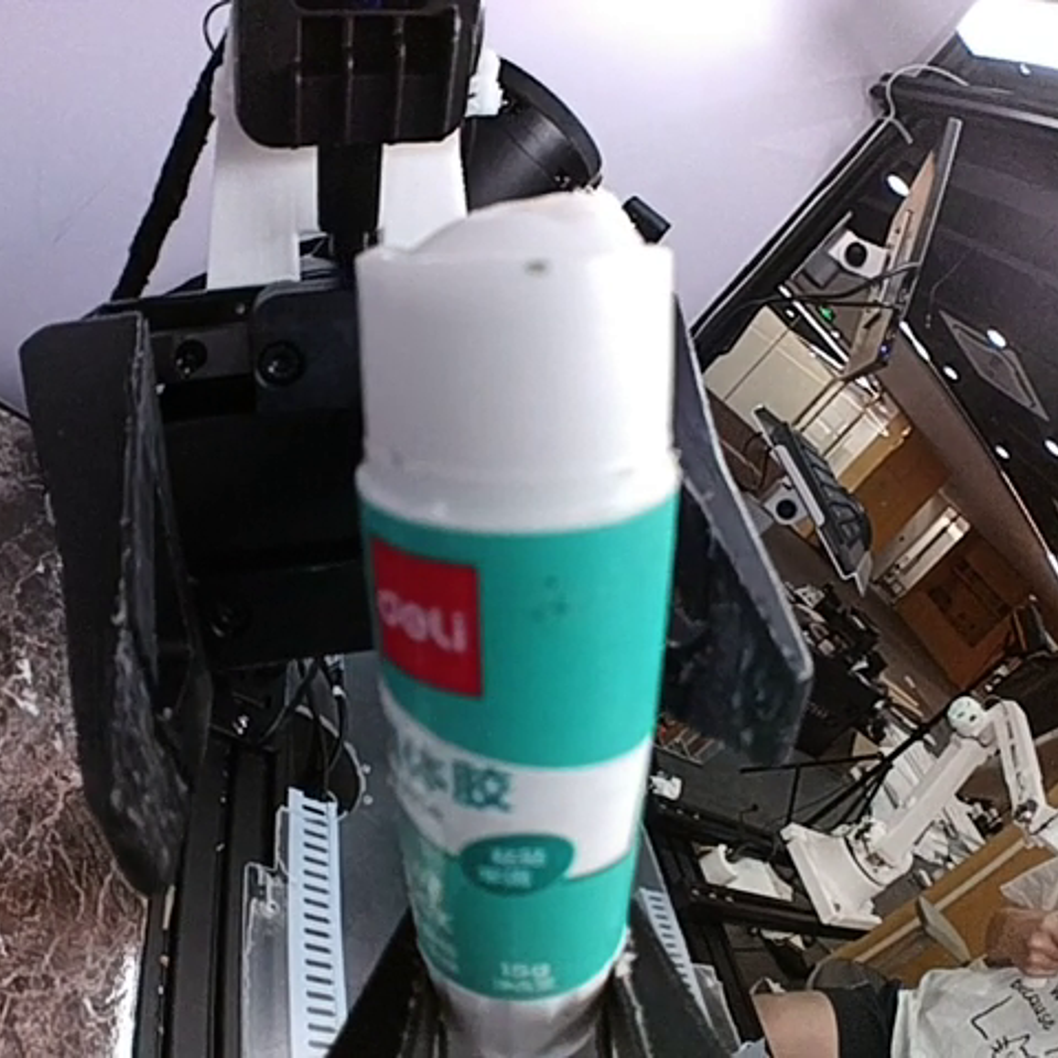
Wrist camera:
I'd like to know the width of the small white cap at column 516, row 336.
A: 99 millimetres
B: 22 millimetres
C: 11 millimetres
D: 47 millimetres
B
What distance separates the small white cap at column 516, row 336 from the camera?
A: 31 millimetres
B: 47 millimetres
B
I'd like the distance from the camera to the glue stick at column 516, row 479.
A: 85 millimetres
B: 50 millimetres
B
